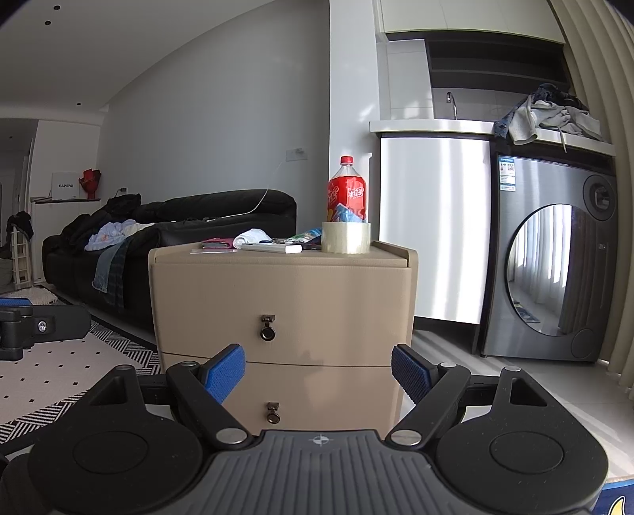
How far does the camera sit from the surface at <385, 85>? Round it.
~129 centimeters
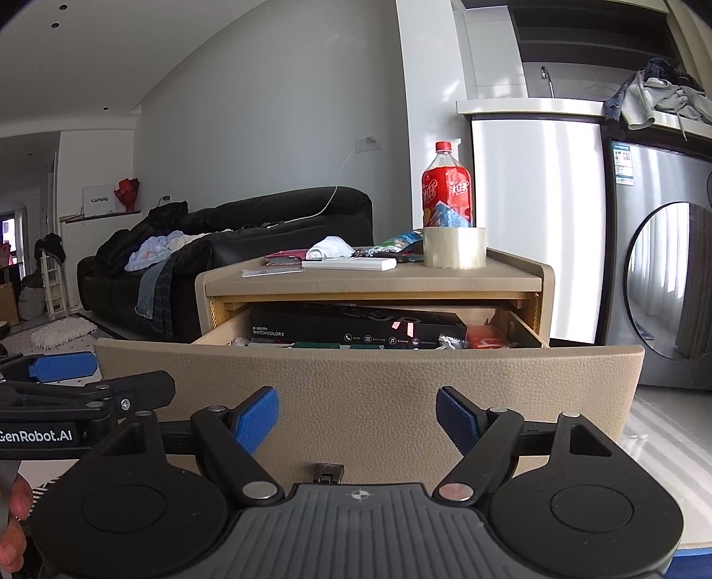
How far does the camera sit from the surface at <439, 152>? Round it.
~53 centimeters
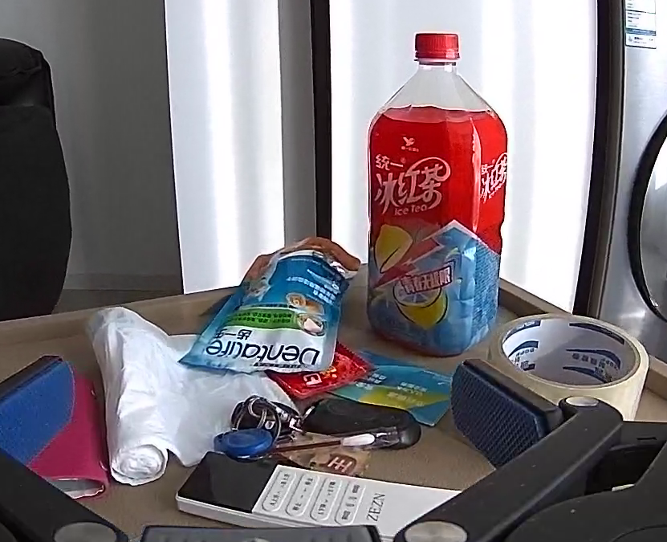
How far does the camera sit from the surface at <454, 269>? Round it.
~38 centimeters
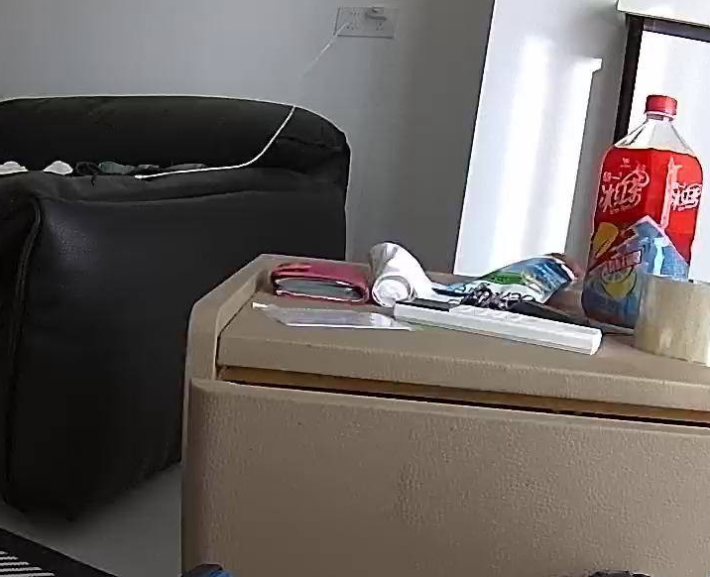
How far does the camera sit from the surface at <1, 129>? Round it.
~201 centimeters
